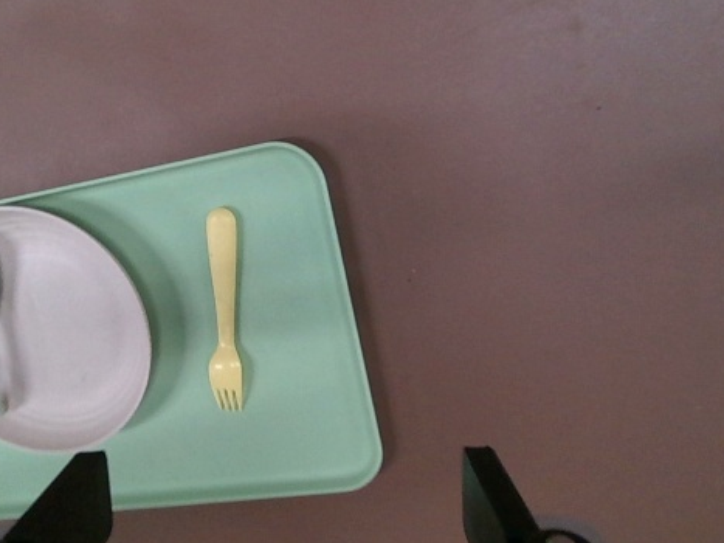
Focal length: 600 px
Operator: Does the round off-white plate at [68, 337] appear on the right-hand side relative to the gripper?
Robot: no
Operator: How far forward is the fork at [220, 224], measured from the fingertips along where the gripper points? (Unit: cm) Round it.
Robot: 26 cm
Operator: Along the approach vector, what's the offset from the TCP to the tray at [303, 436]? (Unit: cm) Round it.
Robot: 28 cm
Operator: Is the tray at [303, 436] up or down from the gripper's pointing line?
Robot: down
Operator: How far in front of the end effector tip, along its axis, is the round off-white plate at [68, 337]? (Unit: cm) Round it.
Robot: 30 cm
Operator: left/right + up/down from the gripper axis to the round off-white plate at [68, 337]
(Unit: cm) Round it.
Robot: 19 cm left, 5 cm down
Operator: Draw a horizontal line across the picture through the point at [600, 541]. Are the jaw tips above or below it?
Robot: above
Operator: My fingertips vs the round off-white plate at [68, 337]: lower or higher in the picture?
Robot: lower
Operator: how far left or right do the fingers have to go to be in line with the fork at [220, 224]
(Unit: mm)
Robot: 60 mm left
